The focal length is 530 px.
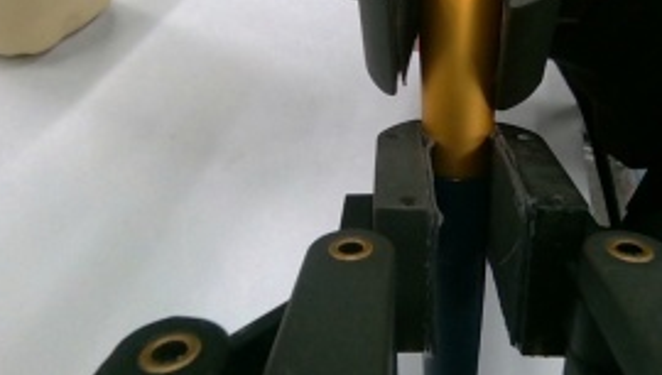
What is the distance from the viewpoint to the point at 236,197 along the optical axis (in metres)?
0.266

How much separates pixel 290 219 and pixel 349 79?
0.366 feet

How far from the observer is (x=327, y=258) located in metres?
0.072

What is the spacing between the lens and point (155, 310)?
0.743 ft

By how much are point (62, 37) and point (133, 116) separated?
2.50 inches

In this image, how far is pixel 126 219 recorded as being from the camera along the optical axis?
249mm

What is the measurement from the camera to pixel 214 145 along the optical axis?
28.3 centimetres

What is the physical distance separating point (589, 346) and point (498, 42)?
4.8cm

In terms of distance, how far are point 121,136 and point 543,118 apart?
255 mm

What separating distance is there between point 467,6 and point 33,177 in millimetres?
233

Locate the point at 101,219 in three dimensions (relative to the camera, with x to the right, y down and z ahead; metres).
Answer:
(-0.099, 0.014, 0.248)

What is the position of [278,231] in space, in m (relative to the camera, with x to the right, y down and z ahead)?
(-0.024, 0.021, 0.257)

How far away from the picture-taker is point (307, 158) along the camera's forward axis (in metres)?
0.289

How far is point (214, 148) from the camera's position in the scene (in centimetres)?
28.2

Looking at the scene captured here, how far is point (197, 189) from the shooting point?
0.265 metres

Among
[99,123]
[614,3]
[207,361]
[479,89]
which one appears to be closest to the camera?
[207,361]

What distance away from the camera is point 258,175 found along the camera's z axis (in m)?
0.277

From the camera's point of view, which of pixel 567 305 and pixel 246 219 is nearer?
pixel 567 305

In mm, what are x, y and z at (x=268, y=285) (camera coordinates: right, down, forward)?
(-26, 43, 240)

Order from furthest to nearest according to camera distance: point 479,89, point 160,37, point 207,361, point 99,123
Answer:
point 160,37, point 99,123, point 479,89, point 207,361

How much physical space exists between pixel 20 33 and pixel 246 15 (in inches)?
4.97

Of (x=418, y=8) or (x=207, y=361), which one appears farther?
(x=418, y=8)
